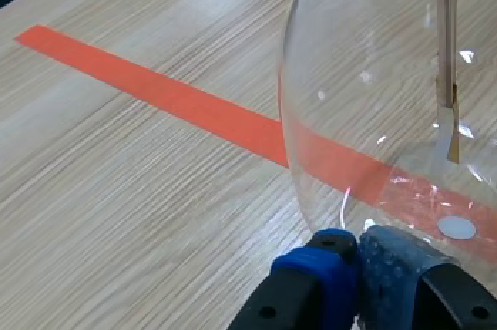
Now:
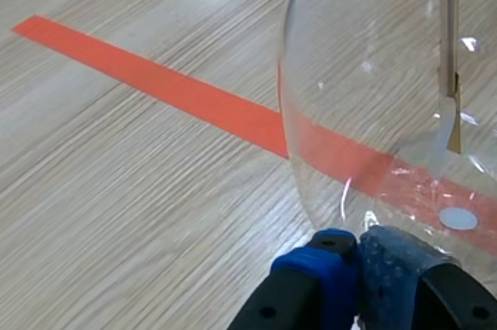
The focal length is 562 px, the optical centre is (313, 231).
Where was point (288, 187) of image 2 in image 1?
[288, 195]
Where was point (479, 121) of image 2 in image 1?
[476, 131]
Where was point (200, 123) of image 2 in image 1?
[200, 132]
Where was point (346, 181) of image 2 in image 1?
[346, 190]
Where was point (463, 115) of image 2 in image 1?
[460, 126]
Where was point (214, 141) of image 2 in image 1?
[214, 150]
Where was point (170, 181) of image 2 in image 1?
[171, 190]
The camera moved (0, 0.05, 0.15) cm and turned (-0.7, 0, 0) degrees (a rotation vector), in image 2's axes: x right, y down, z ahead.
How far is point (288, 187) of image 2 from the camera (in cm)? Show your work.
In image 1: (288, 195)
Lens distortion: small
With the camera's turn undone = (288, 195) rotated by (0.7, 0, 0) degrees = (288, 188)
Disparity in y = 188 - 187 = 1 px, too small to triangulate
Depth by eye ≈ 21.2 cm
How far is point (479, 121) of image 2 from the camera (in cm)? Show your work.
In image 1: (476, 131)
Lens distortion: small
With the camera's turn undone = (476, 131) rotated by (0.7, 0, 0) degrees = (476, 124)
Disparity in x = 476 - 479 = -3 px, too small to triangulate
Depth by eye ≈ 20.9 cm
